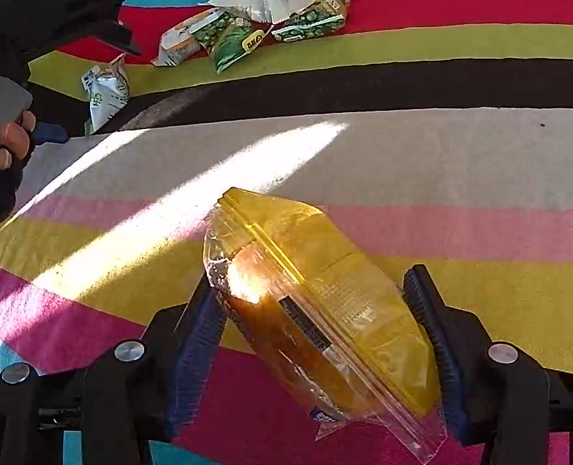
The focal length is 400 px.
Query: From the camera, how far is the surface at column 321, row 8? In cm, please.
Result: 24.9 cm.
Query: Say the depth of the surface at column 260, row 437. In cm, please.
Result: 12.4 cm.
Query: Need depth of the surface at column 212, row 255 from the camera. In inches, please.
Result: 4.2 in.
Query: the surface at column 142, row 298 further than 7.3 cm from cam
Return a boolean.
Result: True
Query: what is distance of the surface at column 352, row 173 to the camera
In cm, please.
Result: 17.7 cm.
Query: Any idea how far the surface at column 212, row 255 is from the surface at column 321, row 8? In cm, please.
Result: 22.0 cm.
